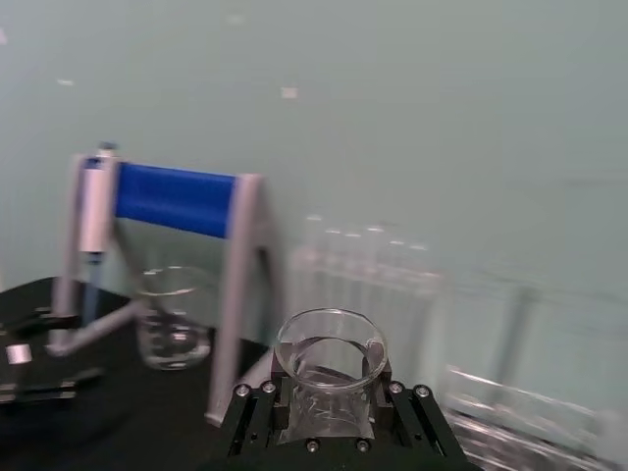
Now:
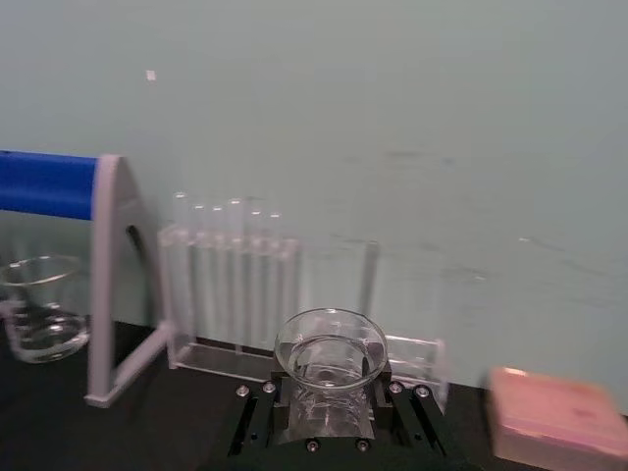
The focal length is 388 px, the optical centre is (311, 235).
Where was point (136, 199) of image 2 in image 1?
[268, 219]
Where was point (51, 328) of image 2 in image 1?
[174, 336]
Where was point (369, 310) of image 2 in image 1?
[514, 364]
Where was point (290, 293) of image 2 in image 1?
[420, 332]
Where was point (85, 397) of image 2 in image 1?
[204, 416]
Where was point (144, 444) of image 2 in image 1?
out of view
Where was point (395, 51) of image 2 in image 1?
[587, 60]
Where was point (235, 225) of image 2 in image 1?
[369, 253]
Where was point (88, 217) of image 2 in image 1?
[222, 234]
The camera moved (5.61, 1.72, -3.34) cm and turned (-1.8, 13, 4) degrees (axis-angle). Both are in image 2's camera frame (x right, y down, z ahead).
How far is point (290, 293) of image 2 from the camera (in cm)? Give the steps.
Match in image 1: (420, 332)
Lens distortion: small
Corrected for the turn = (420, 332) rotated by (1.8, -13, -4) degrees = (335, 311)
Disparity in x = 335 - 290 = 45 px
Pixels from centre = 335 - 311 = 24 px
Depth = (focal length * move right - pixels from centre * move ahead) / disparity = (388 * 5.61 - 24 * (-3.34)) / 45 = (2176.68 - (-80.16)) / 45 = 2256.84 / 45 = 50.2 cm
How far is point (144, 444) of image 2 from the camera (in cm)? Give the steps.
Match in image 1: out of view, so can't triangulate
Depth by eye: about 38.5 cm
